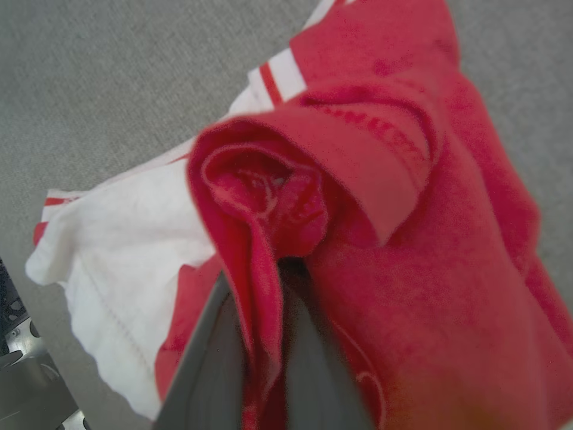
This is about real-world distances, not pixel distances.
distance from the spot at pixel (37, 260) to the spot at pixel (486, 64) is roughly 19.3cm
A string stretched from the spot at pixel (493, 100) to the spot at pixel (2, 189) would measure 22.6cm.
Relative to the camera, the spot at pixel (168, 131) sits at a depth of 11.8cm.
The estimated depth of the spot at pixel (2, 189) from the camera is 13.6cm.
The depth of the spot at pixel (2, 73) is 13.1cm.
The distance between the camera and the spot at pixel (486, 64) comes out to 10.7cm.
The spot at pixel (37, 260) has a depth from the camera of 11.4cm.
